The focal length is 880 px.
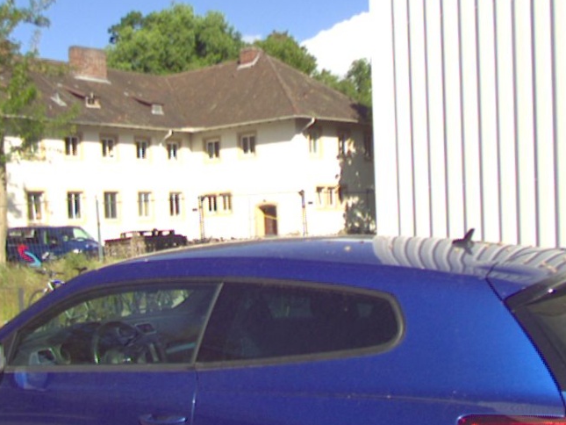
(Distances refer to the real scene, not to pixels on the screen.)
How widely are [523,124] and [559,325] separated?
5040 mm

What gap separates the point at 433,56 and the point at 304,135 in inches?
1712

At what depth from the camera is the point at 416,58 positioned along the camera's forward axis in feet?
25.8

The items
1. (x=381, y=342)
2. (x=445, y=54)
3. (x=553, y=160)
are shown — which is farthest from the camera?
(x=445, y=54)

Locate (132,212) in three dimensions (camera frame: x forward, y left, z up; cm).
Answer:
(5055, 879, -1)

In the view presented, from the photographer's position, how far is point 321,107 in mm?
52747

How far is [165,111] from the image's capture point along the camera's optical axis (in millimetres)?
55095

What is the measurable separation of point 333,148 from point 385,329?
51077mm

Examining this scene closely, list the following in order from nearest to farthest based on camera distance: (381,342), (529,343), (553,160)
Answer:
(529,343) < (381,342) < (553,160)

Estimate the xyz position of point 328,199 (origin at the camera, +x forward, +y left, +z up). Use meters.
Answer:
(53.25, -2.51, 0.70)

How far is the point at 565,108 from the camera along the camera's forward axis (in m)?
7.14

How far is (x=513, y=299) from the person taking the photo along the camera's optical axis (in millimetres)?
2732

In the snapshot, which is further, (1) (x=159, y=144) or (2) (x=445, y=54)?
(1) (x=159, y=144)

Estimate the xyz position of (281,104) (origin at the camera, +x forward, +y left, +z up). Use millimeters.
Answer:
(51181, 259, 6004)

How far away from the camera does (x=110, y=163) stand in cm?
4930

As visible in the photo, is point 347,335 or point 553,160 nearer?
point 347,335

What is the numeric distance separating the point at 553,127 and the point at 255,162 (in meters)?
45.2

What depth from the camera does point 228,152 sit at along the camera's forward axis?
5329 centimetres

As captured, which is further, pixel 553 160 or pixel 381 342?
pixel 553 160

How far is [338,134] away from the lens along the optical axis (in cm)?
5443

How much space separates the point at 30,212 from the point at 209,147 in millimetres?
15976

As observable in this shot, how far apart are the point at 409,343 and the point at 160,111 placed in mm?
52788

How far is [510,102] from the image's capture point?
739cm
